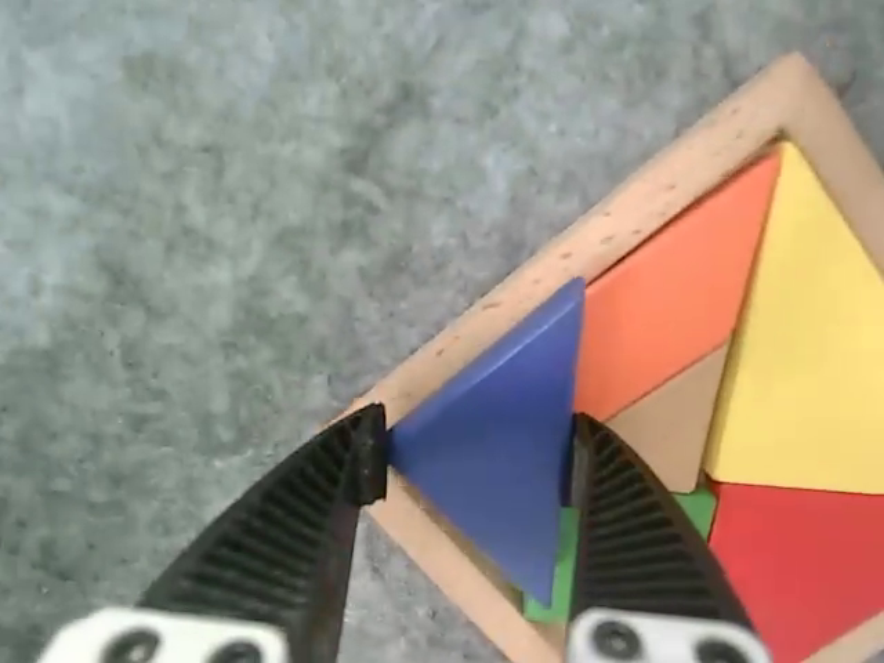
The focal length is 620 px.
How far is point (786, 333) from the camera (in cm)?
12.9
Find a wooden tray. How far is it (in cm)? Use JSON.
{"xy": [663, 173], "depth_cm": 12.4}
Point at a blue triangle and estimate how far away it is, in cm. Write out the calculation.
Pixel: (506, 444)
Edge pixels: (392, 427), (571, 442)
Apparent span = √((571 − 392)² + (442 − 427)²) = 180 px
Real span ≈ 3.6 cm
Depth = focal length × real span ÷ apparent span = 620 × 3.6 ÷ 180 = 12.4 cm
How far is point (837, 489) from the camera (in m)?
0.136
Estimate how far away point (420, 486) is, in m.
0.126
